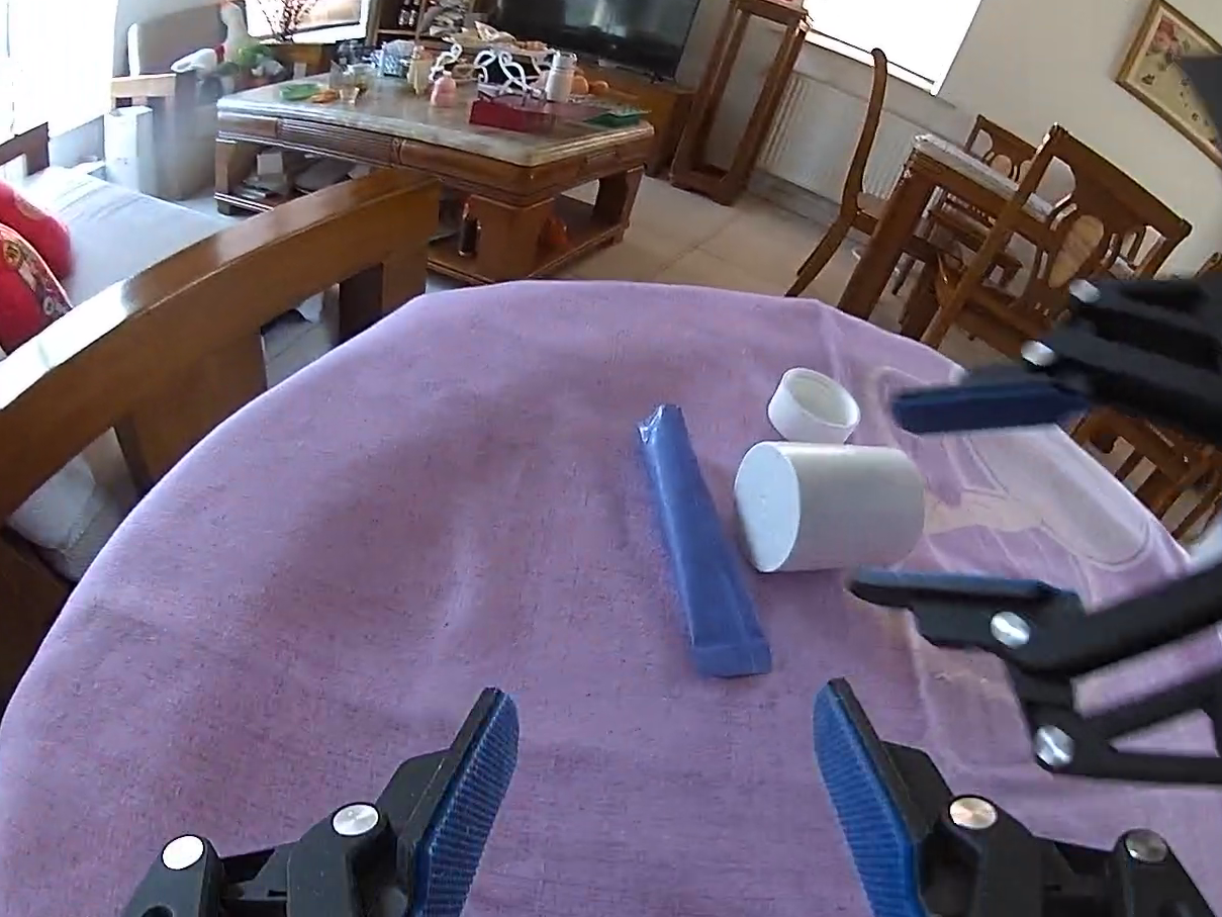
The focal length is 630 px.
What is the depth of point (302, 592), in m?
0.141
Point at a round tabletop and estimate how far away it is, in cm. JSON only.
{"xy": [298, 597], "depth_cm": 14.0}
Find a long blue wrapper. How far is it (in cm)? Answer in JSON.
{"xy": [699, 543], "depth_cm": 18.4}
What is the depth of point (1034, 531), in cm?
26.2
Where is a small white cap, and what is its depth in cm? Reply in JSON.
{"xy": [814, 406], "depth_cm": 24.6}
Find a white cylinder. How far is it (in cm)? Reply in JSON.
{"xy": [829, 506], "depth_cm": 17.7}
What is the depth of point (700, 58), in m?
2.392
